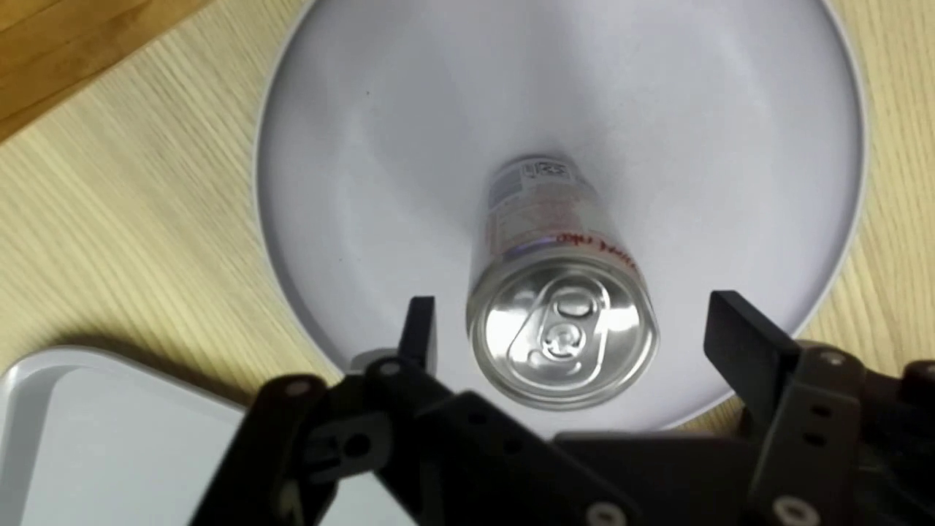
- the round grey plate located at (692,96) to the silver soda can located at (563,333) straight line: 13.4 centimeters.
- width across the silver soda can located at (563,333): 5.0 centimeters.
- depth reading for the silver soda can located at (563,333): 15.2 centimeters.
